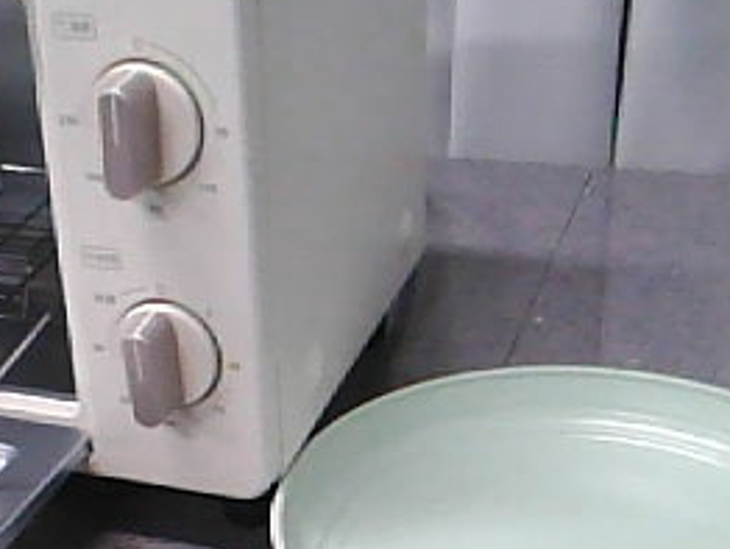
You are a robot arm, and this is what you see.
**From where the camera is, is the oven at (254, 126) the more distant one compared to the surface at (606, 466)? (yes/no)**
no

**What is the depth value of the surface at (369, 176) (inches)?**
about 20.0 inches

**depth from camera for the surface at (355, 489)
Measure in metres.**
about 0.469 metres

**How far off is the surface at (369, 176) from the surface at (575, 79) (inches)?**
about 11.9 inches

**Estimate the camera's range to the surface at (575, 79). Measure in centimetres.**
about 78.0 centimetres

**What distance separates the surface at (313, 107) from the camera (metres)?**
about 0.439 metres

